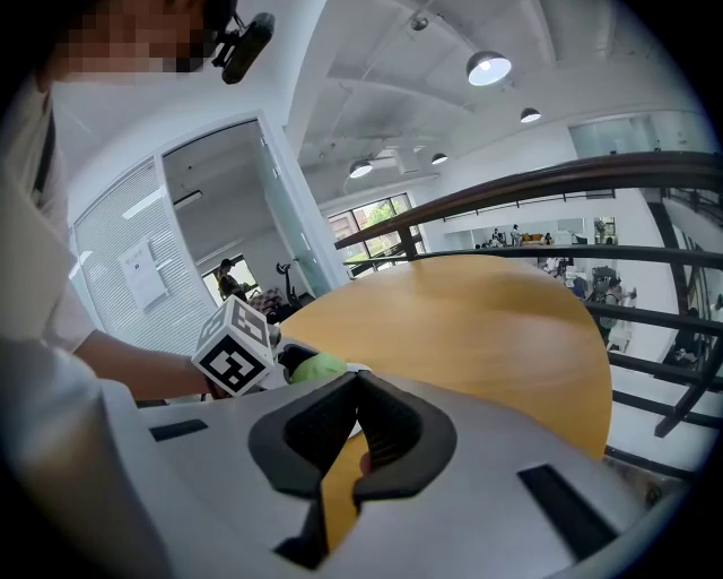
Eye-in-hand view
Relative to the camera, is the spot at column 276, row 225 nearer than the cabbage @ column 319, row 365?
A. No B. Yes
A
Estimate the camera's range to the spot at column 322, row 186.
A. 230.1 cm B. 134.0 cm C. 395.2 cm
C
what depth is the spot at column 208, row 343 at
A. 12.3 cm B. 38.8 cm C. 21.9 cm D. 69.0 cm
A
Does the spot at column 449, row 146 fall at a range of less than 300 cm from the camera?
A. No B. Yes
A
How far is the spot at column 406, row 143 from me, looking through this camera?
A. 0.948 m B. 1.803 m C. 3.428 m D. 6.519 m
C
